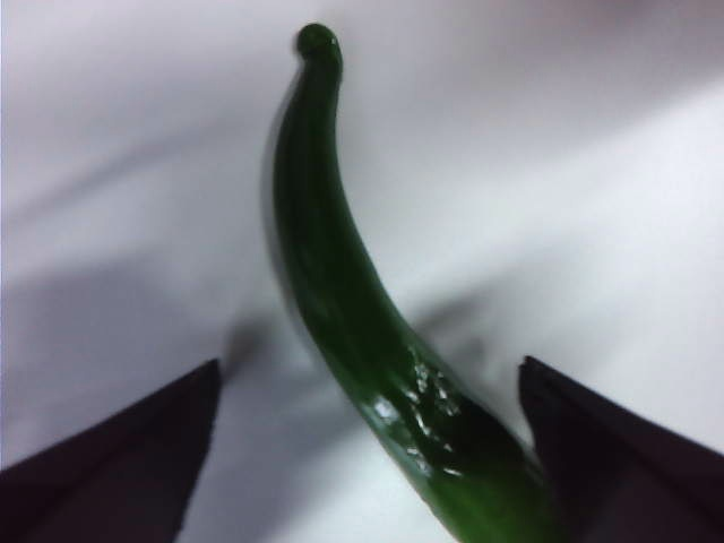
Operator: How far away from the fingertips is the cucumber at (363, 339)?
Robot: 1.7 centimeters.
